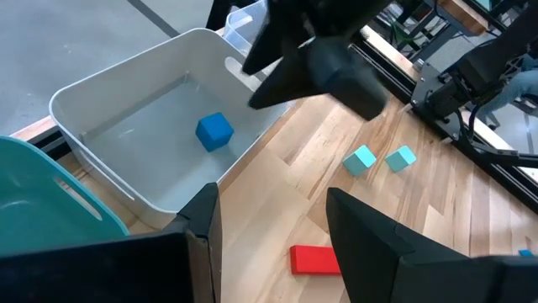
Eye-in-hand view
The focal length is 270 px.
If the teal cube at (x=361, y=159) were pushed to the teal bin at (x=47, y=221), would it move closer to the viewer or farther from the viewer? closer
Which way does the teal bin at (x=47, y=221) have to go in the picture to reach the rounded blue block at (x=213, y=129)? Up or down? up
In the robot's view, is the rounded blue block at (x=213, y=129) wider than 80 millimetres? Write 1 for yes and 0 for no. 0
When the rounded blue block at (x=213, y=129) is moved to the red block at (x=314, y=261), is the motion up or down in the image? down
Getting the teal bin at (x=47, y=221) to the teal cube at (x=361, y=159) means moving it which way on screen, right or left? right
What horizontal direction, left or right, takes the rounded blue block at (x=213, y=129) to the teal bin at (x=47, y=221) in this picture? left
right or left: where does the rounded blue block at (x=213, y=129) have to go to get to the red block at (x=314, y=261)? right
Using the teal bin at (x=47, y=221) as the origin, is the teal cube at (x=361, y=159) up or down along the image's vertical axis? up
